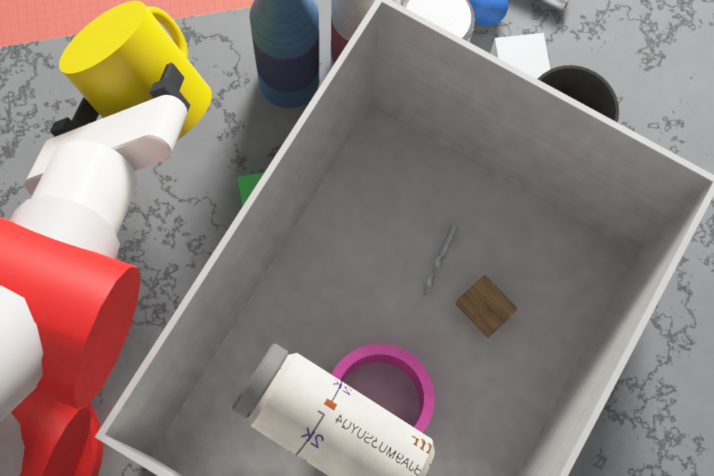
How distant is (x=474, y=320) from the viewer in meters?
1.014

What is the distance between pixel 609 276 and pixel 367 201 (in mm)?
238

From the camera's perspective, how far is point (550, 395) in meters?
1.010

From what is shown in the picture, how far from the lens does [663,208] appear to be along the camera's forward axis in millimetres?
928

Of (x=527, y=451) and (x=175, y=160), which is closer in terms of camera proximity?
(x=527, y=451)

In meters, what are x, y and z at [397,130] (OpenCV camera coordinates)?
(0.039, -0.104, 1.073)

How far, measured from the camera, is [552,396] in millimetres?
1010

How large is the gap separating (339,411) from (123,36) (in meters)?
0.339

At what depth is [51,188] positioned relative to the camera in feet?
2.589

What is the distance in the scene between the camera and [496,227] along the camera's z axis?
1050mm

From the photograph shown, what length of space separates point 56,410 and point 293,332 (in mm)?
235

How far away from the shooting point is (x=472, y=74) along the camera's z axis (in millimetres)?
896

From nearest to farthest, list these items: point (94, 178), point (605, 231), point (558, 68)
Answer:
point (94, 178)
point (558, 68)
point (605, 231)

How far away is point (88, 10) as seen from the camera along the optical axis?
2.110 m

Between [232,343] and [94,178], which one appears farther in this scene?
[232,343]

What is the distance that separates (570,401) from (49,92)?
573mm

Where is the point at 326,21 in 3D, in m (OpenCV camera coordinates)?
(-0.030, -0.216, 1.104)
